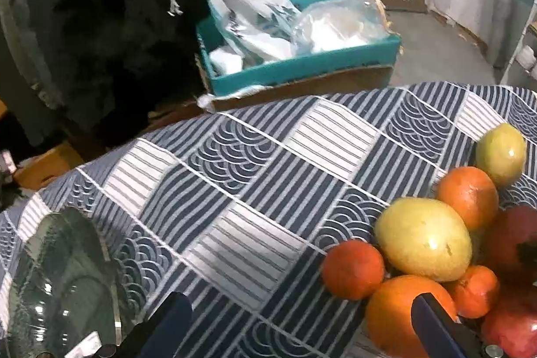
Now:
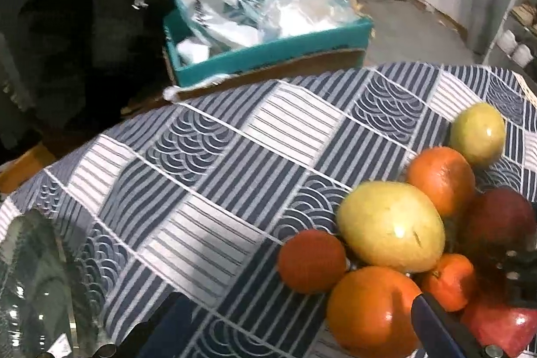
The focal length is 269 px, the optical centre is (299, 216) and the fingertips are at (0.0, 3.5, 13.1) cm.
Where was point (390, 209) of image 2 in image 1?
[425, 223]
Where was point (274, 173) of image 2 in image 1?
[315, 185]
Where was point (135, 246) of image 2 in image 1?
[180, 249]
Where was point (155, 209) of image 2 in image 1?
[200, 214]
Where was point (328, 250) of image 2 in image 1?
[368, 259]
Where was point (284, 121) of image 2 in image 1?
[324, 136]
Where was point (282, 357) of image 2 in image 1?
out of view
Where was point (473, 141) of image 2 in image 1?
[497, 161]
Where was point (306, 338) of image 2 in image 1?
[343, 341]
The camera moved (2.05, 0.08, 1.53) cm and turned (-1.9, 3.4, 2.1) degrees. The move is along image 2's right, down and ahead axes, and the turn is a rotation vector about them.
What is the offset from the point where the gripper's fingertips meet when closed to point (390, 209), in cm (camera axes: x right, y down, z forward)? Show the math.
In image 1: (425, 223)
Lens distortion: too large to triangulate
Depth by eye ≈ 15.9 cm
Right of the camera ≈ 5.6 cm
Down from the camera ≈ -0.5 cm
Offset = (right, down, depth) − fingertips = (5.6, -0.5, 15.9) − (0.0, 3.5, 13.1) = (5.6, -4.0, 2.8) cm
Between the fingers? no
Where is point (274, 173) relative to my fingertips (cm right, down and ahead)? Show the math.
In image 1: (315, 185)
Lens distortion: small
With the camera's turn undone = (315, 185) rotated by (1.9, -3.4, -2.1) degrees = (298, 176)
Shift in x = 298 − 274 = 24 px
Pixels from centre = 298 − 299 = -1 px
Depth = (focal length × move right − pixels from centre × move ahead) ÷ shift = (269 × 2.05 − (-1) × 1.53) ÷ 24 = (551.45 − (-1.53)) ÷ 24 = 552.98 ÷ 24 = 23.0 cm
Right of the camera = (x − centre x) × depth ÷ focal length = (274 − 299) × 23.0 ÷ 269 = -2.1 cm
Down from the camera = (y − centre y) × depth ÷ focal length = (173 − 216) × 23.0 ÷ 269 = -3.7 cm
Offset = (right, down, depth) − fingertips = (-2.1, -3.7, 23.0) − (0.0, 3.5, 13.1) = (-2.1, -7.2, 9.9) cm
Between the fingers? no
